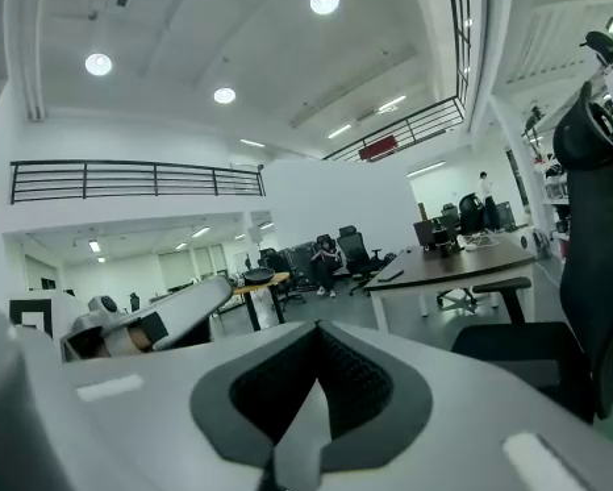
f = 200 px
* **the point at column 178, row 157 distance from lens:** 4253 mm
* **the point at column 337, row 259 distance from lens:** 3968 mm
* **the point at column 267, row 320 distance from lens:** 3056 mm
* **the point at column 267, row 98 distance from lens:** 5197 mm
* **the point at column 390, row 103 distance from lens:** 5864 mm
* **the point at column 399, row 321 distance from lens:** 1847 mm
